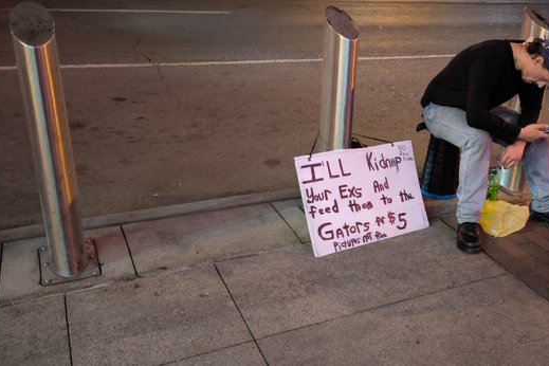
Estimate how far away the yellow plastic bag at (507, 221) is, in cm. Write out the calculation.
Edge pixels: (480, 217), (528, 217)
Physical size ≈ 31.3 cm
Size in pixels = 528 - 480 = 48 px
Focal length ≈ 650 px
Depth = focal length · physical size / size in pixels = 650 · 31.3 / 48 = 423.9 cm
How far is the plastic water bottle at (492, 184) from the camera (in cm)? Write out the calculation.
Edge pixels: (495, 168), (491, 200)
Physical size ≈ 22.4 cm
Size in pixels = √((495 - 491)² + (200 - 168)²) = 32 px
Depth = focal length · physical size / size in pixels = 650 · 22.4 / 32 = 455.0 cm
